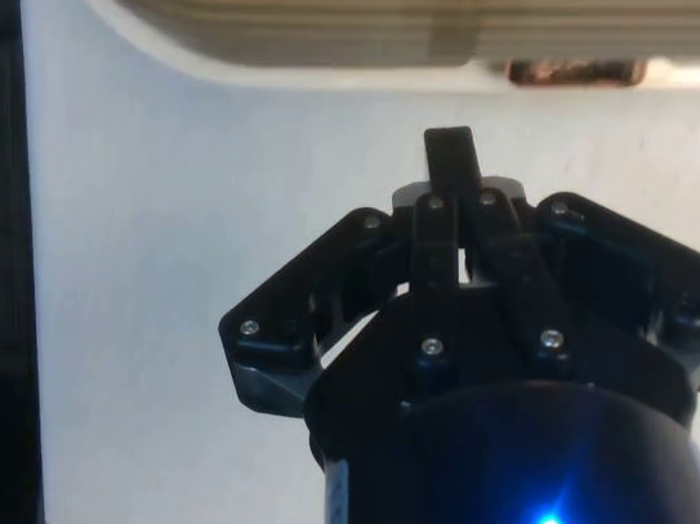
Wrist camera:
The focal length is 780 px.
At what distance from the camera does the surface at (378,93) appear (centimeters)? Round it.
42 cm.
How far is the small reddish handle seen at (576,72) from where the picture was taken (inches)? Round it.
10 in.
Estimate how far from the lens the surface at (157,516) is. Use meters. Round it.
0.57 m.
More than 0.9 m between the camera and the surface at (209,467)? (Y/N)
N.
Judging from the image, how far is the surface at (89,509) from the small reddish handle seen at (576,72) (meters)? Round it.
0.48 m.
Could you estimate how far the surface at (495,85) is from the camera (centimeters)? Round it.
27 cm.
